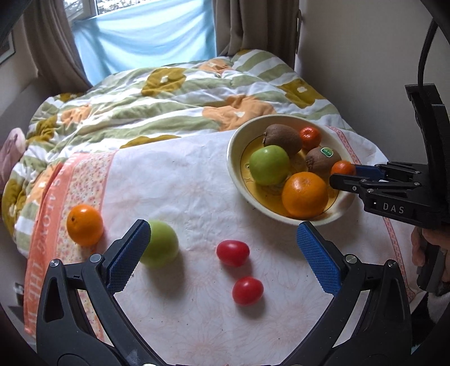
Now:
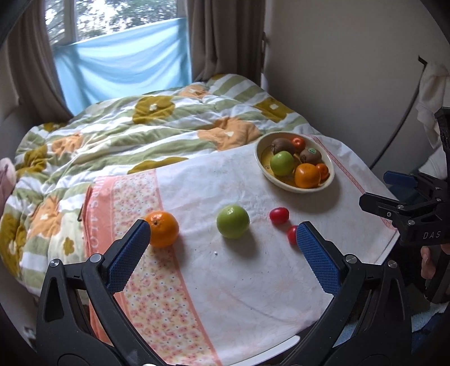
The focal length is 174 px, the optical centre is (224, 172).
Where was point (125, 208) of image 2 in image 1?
[76, 191]
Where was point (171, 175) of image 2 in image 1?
[126, 160]
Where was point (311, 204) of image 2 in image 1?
hidden
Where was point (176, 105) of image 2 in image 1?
[187, 78]
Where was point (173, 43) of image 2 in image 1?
[198, 15]
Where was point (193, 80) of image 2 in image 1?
[218, 55]
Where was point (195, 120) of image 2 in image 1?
[204, 95]
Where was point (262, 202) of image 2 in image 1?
[219, 222]
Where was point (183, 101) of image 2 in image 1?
[196, 74]
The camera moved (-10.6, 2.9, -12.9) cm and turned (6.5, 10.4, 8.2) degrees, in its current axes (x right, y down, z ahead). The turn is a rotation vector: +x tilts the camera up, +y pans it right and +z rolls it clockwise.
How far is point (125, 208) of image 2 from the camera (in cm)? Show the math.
Match in image 1: (76, 191)
Lens distortion: too large to triangulate
Estimated depth: about 30.2 cm
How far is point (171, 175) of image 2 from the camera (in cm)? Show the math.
Match in image 1: (126, 160)
Lens distortion: too large to triangulate
Estimated depth: about 36.6 cm
